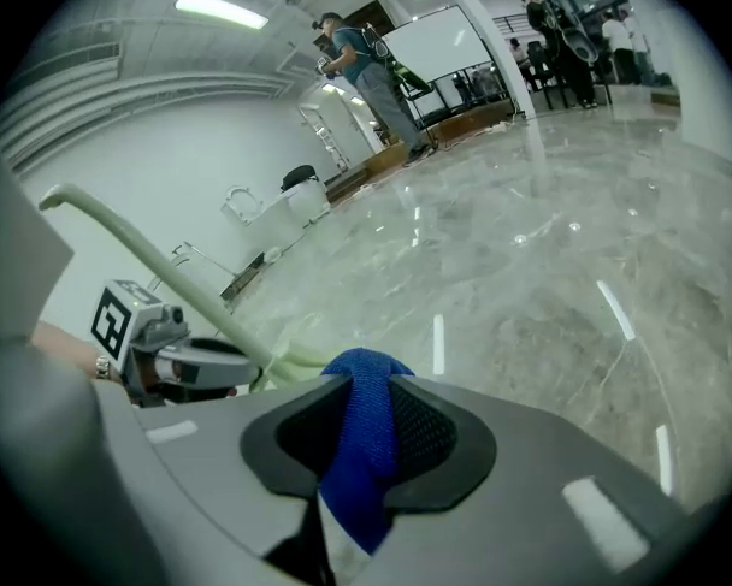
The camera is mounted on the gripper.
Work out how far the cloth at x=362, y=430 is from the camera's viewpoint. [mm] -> 82 mm.
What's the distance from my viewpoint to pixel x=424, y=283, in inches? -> 12.0 in.
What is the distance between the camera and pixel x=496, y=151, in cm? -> 62.2 cm.
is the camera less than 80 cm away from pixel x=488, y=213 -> Yep.
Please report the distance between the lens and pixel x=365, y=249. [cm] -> 55.1 cm.
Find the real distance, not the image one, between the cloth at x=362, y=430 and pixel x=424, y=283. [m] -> 0.261 m.
